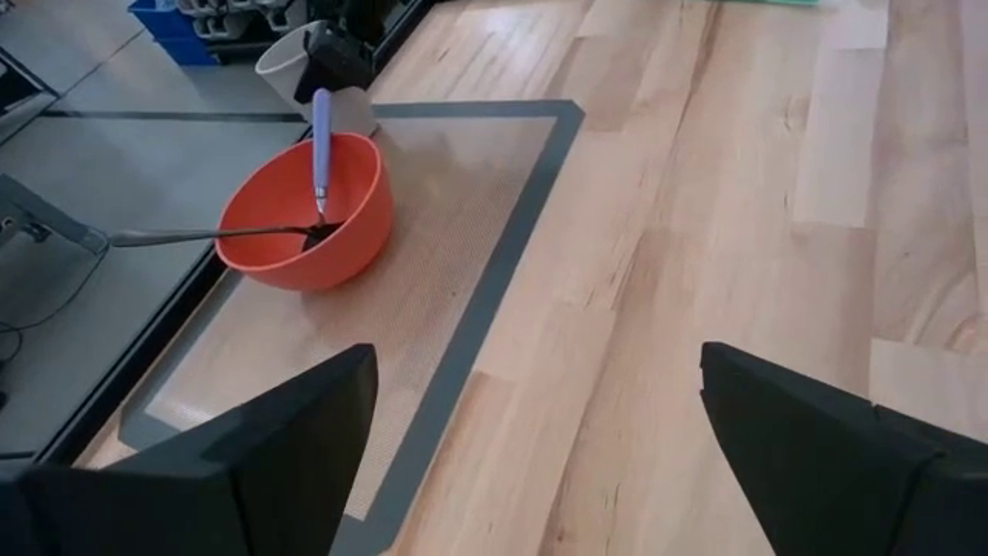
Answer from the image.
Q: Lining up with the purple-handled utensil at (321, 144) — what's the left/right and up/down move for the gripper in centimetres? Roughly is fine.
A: 16 cm to the left, 2 cm up
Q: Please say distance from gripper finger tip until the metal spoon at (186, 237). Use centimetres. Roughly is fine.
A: 38 cm
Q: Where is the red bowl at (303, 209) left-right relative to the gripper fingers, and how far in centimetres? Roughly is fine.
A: 19 cm to the left
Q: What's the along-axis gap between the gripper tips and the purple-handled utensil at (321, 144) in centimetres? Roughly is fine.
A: 35 cm
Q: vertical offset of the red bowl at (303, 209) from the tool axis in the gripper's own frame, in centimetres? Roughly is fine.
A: 4 cm down
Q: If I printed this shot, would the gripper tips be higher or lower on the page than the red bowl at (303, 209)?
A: lower
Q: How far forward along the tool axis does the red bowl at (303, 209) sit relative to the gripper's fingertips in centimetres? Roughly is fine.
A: 36 cm
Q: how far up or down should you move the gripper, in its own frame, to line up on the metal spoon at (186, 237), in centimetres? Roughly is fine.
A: 4 cm down
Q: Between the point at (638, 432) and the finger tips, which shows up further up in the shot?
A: the finger tips
